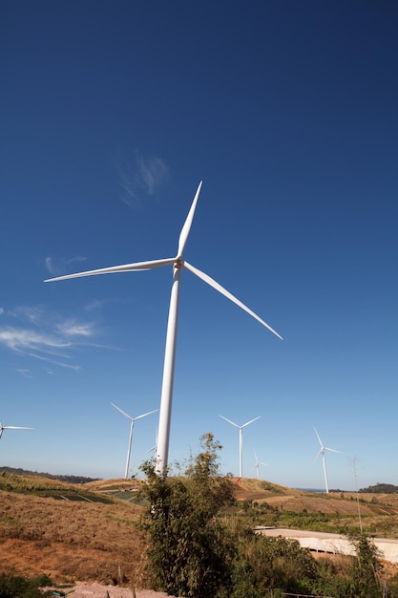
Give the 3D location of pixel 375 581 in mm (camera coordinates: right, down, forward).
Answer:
(9357, 14946, 19328)

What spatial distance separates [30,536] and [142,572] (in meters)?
15.3

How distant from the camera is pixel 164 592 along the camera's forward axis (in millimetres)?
16969

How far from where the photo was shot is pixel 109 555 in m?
25.9

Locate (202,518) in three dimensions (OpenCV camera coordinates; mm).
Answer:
(184, 10576, 17609)

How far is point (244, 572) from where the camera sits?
1792cm

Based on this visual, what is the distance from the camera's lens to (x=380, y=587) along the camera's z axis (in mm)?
18797

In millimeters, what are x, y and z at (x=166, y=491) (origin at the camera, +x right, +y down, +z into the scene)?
(-1593, 9442, 17906)

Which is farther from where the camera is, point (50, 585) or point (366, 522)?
point (366, 522)

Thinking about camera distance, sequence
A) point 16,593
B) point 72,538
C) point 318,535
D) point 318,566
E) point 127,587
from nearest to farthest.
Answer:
point 16,593
point 127,587
point 318,566
point 72,538
point 318,535

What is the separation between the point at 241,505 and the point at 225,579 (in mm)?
56912

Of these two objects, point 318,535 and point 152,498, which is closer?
point 152,498

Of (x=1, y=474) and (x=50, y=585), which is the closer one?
(x=50, y=585)

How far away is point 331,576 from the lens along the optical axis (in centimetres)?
2116

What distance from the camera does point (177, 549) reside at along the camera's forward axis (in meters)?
16.8

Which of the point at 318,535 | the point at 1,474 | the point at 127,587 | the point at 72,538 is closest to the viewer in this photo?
the point at 127,587

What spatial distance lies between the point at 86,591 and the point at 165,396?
423 inches

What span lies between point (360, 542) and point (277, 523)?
32.1 metres

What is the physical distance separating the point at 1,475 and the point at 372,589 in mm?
64728

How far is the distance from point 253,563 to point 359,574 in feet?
18.8

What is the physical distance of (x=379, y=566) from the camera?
20562 millimetres

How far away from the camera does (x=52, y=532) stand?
29.9m

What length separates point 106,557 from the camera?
82.9ft
